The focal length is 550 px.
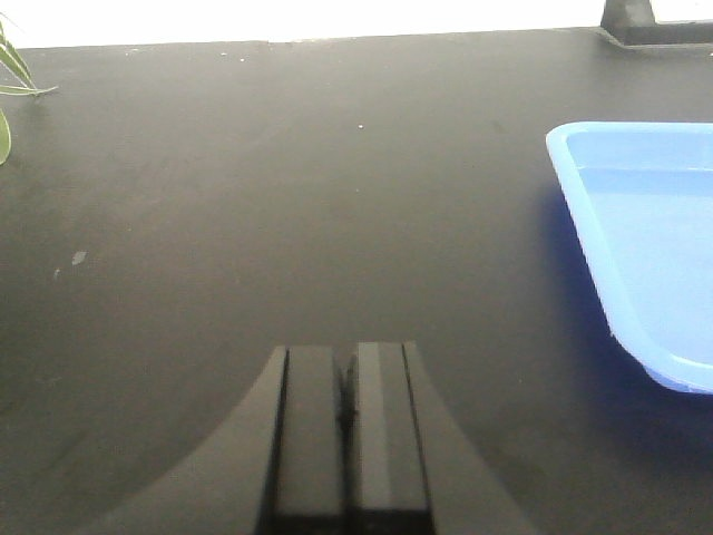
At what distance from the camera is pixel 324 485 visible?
7.7 centimetres

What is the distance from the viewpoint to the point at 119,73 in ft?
2.172

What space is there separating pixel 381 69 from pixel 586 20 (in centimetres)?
31.6

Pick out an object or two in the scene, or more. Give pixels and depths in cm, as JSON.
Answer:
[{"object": "black worktop", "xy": [280, 190], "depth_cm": 42.7}]

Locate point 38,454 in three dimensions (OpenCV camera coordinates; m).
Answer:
(-0.137, 0.094, 0.248)

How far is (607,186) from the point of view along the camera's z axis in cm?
40.5

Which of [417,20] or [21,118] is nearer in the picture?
[21,118]

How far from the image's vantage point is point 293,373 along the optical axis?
100 millimetres

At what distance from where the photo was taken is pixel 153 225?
39.4 centimetres

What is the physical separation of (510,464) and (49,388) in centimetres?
22.3

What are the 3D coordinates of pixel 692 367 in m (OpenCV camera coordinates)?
(0.143, 0.051, 0.231)

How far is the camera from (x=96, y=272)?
35.2 centimetres

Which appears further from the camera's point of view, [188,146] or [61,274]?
[188,146]

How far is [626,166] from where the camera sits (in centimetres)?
42.1

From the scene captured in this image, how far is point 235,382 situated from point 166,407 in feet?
0.111

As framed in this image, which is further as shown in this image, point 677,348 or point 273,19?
point 273,19

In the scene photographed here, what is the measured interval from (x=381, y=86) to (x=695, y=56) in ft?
1.167

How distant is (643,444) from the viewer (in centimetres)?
23.9
